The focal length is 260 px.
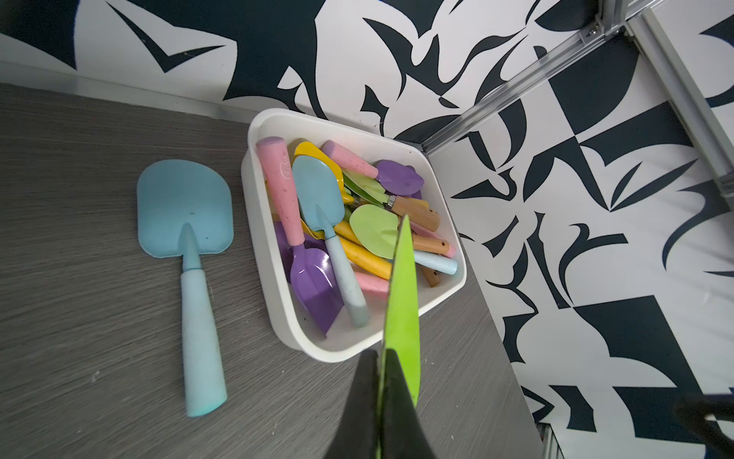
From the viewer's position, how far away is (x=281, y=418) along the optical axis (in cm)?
24.1

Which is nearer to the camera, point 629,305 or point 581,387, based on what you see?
point 629,305

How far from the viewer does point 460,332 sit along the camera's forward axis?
51.0 centimetres

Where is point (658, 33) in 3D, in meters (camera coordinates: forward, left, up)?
(0.447, -0.499, 0.308)

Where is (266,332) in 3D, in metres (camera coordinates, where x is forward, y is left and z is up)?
(0.258, 0.108, -0.105)

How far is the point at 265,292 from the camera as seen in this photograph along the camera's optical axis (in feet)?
0.823

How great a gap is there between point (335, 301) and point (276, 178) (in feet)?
0.497

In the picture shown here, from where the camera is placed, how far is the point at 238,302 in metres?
0.249

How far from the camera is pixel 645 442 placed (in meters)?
0.530

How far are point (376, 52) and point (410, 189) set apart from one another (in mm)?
204

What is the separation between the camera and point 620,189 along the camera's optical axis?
0.511 meters

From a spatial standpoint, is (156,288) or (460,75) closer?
(156,288)

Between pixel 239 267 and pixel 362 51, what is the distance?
0.306 metres

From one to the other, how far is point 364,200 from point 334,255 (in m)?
0.101

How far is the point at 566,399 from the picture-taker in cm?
61.1

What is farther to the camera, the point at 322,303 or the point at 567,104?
the point at 567,104

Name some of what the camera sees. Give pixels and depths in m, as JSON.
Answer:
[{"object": "blue shovel", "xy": [186, 206], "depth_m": 0.235}, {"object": "box", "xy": [254, 199], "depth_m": 0.237}]

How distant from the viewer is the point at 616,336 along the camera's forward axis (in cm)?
53.8
